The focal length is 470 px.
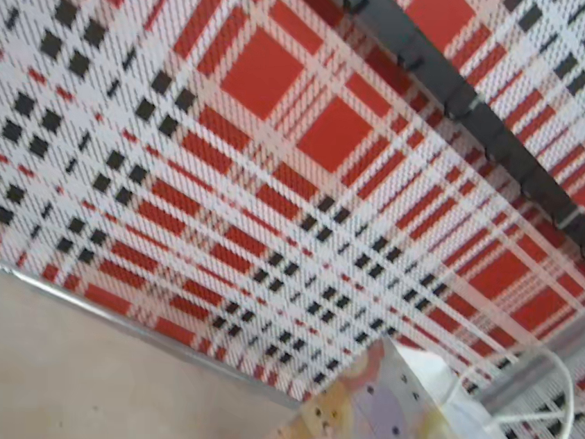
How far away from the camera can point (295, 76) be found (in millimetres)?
549

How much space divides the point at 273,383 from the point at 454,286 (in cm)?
32.0

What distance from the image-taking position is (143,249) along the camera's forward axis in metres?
0.607

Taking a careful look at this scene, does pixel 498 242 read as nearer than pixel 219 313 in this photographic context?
No

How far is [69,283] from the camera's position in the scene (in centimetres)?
60.0

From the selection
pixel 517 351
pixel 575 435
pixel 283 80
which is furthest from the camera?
pixel 517 351

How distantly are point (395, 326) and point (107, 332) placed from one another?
458 millimetres

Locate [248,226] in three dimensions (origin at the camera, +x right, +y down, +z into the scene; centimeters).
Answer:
(-6.2, 1.0, 62.9)

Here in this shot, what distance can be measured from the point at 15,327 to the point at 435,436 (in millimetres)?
417

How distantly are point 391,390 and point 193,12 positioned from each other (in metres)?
0.381

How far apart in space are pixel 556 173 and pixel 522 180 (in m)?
0.088

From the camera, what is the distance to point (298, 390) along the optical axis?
81.2 centimetres

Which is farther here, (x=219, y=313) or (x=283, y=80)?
(x=219, y=313)

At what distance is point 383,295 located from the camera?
0.746m

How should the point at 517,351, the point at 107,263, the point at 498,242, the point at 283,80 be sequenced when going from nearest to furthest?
the point at 283,80
the point at 107,263
the point at 498,242
the point at 517,351

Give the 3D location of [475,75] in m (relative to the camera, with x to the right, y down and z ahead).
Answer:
(0.196, -0.145, 0.596)

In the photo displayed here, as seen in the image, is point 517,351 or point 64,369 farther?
point 517,351

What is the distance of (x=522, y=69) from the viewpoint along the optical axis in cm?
60.8

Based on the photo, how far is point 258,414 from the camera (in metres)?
0.650

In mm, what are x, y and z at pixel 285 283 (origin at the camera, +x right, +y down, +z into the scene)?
(-13, 90, 693)

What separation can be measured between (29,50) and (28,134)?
0.083 metres

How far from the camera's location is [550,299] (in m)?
0.820

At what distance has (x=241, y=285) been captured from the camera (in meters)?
0.676
